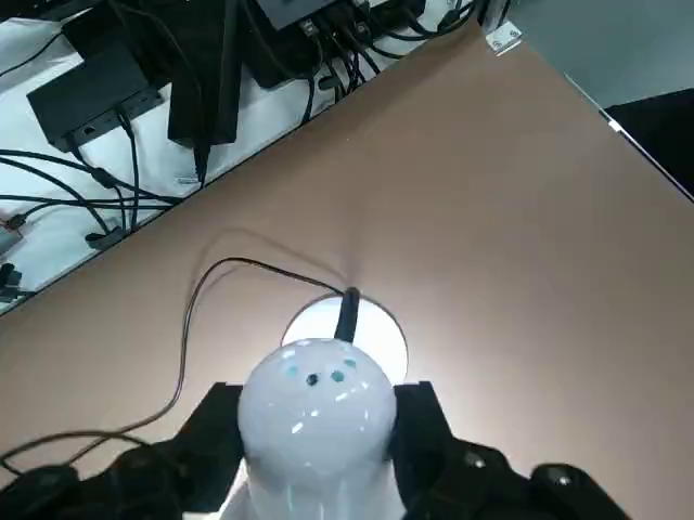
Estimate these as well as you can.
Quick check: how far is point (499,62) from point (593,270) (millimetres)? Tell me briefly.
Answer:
~306 millimeters
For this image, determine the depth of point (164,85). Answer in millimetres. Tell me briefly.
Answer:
586 millimeters from the camera.
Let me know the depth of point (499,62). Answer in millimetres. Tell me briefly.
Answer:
Depth: 569 millimeters.
